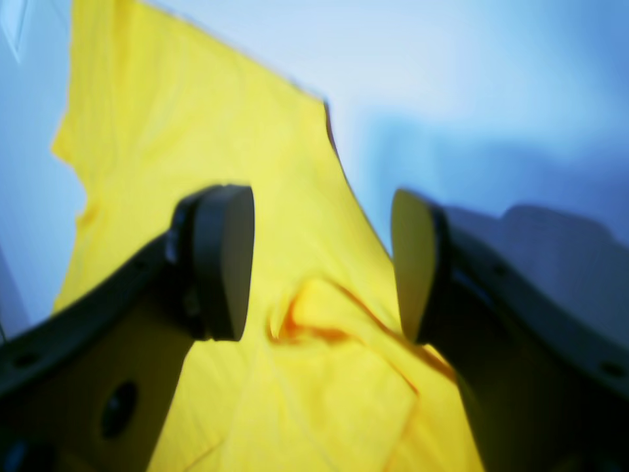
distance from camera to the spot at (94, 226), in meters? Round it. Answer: 0.42 m
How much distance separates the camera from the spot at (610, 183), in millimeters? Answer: 136 mm
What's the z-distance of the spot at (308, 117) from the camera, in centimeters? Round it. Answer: 22 cm
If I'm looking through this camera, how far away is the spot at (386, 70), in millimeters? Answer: 187 mm
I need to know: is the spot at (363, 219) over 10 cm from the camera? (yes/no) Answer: yes
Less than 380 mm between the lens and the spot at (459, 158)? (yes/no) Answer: yes
